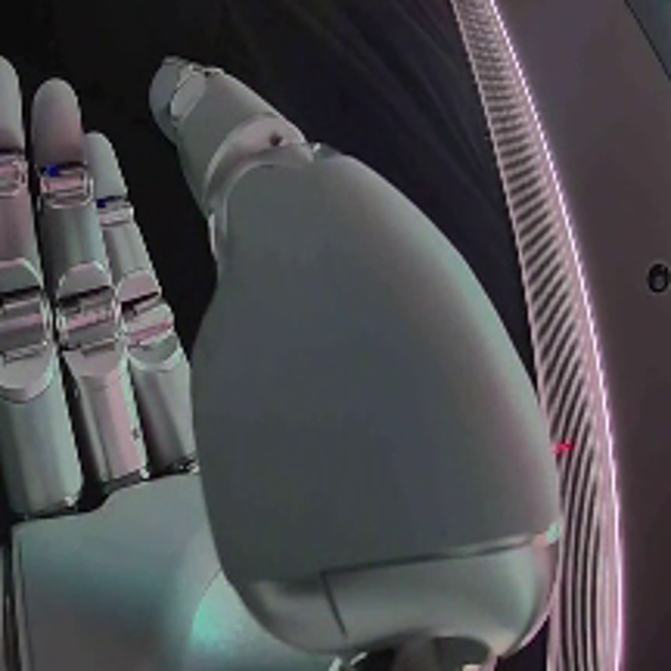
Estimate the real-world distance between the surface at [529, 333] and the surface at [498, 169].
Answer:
Best guess: 0.69 m.
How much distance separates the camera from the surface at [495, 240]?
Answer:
Maybe 1.74 m.
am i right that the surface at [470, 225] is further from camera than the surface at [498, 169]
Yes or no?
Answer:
no
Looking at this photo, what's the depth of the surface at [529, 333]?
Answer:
Looks like 1.78 m.
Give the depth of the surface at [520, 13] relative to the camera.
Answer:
Close to 1.92 m.
